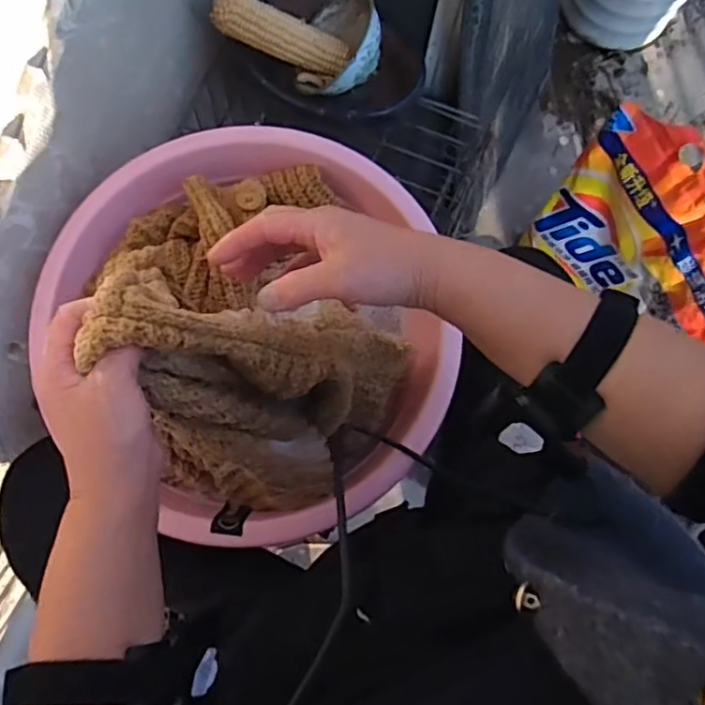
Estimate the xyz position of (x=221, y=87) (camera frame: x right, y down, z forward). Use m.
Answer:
(-0.175, -0.347, 0.794)

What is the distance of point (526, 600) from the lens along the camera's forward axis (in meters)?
0.27

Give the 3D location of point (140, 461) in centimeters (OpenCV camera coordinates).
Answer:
(-12.4, 6.2, 35.3)

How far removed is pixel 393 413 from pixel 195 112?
0.45 m

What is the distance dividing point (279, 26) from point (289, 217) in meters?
0.38

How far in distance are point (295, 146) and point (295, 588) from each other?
14.77 inches

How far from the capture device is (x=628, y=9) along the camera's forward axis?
3.730 ft

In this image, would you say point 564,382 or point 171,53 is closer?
point 564,382

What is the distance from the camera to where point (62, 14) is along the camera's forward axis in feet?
1.57

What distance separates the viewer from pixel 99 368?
33.9 centimetres

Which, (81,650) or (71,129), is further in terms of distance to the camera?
(71,129)

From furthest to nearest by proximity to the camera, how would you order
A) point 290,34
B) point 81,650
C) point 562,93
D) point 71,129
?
1. point 562,93
2. point 290,34
3. point 71,129
4. point 81,650

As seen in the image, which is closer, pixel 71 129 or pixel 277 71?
pixel 71 129

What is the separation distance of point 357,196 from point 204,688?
401mm

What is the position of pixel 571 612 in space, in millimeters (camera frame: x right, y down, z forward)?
(82, 99, 247)

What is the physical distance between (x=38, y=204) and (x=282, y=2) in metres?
0.40

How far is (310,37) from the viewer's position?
2.180 ft

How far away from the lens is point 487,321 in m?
0.36

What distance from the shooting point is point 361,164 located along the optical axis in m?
0.55

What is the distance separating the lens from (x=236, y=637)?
452 millimetres

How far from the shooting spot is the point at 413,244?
14.79 inches

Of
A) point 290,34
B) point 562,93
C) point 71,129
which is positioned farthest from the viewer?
point 562,93

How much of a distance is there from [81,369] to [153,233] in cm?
23.8
